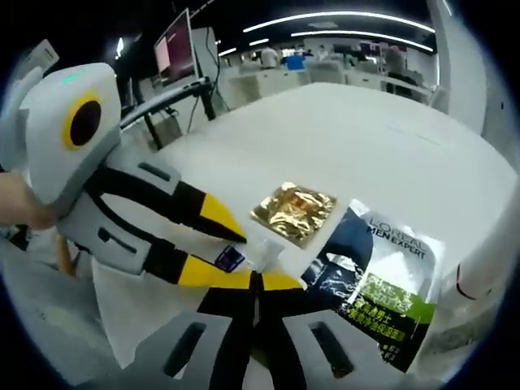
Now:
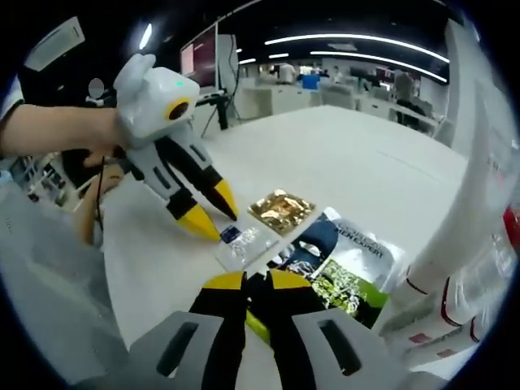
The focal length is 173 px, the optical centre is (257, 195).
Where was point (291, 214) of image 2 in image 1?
[308, 215]
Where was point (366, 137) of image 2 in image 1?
[369, 110]
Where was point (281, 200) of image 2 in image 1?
[291, 196]
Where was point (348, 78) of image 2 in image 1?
[332, 55]
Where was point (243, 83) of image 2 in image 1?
[226, 73]
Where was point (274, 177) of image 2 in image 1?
[277, 167]
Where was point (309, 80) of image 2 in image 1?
[293, 60]
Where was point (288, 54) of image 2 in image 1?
[268, 39]
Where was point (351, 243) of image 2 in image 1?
[389, 245]
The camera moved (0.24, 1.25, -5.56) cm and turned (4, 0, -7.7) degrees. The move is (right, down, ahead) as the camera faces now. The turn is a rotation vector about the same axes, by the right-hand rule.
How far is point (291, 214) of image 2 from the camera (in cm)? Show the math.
In image 1: (308, 215)
Lens distortion: small
Corrected for the turn = (308, 215) rotated by (-4, 0, 7.7) degrees = (305, 234)
Parallax in y = 234 − 214 = 20 px
Pixels from centre = 234 − 195 = 39 px
Depth = (focal length × move down − pixels from centre × move ahead) ÷ parallax = (173 × 1.25 − 39 × (-5.56)) ÷ 20 = (216.25 − (-216.84)) ÷ 20 = 433.09 ÷ 20 = 21.7 cm
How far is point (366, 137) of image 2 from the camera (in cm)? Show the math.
In image 1: (369, 110)
Lens distortion: too large to triangulate
Depth by eye ≈ 42.6 cm
